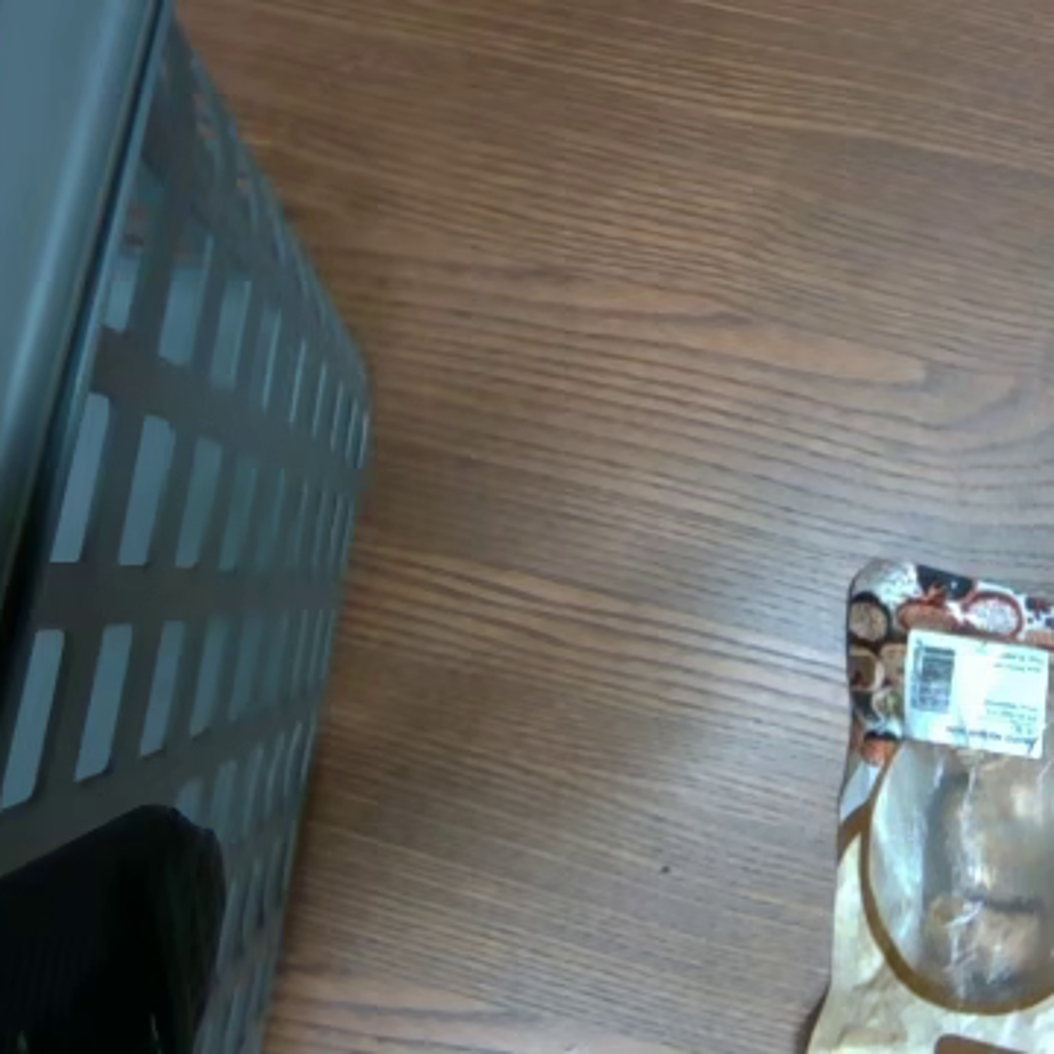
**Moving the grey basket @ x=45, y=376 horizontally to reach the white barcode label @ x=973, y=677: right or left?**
right

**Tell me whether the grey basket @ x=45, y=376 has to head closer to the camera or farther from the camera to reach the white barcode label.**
farther

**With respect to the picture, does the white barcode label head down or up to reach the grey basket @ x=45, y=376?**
up

